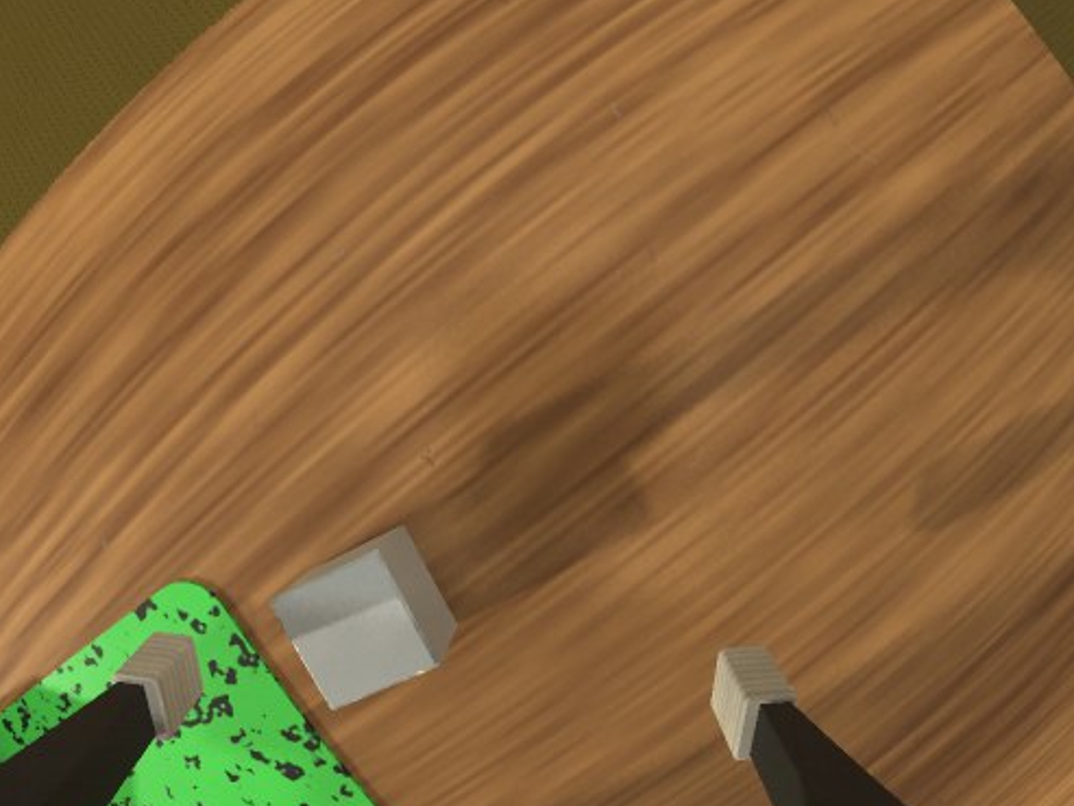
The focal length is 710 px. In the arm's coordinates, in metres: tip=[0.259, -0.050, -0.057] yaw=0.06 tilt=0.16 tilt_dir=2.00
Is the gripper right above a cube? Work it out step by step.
Cube: at (367, 619)
Going straight down, the gripper lands at: (470, 623)
Offset right in the picture ≈ -0.016 m
Offset up in the picture ≈ 0.008 m
Picture right, in the arm's axes = (cos(yaw), sin(yaw)) = (cos(0.06), sin(0.06)) = (0.998, 0.060)
Picture up, in the arm's axes = (-sin(yaw), cos(yaw)) = (-0.060, 0.998)
Move = offset right × picture right + offset up × picture up = -0.016 × (0.998, 0.060) + 0.008 × (-0.060, 0.998) = (-0.016, 0.007) m
Target = tip + move = (0.259, -0.050) + (-0.016, 0.007) = (0.243, -0.043) m
Distance to move = √((-0.016)² + 0.007²) = 0.017 m
Lined up (within 0.02 m)? 0.017 < 0.02, so yes
